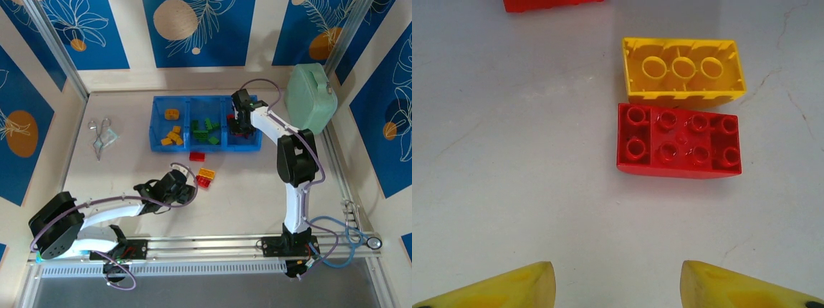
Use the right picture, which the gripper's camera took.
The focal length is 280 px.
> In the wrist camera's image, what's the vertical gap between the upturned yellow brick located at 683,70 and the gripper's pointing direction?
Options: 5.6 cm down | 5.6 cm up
5.6 cm up
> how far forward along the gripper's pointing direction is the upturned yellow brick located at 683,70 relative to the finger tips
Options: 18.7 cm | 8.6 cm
8.6 cm
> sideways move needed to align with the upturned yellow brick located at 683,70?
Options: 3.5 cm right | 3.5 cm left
3.5 cm right
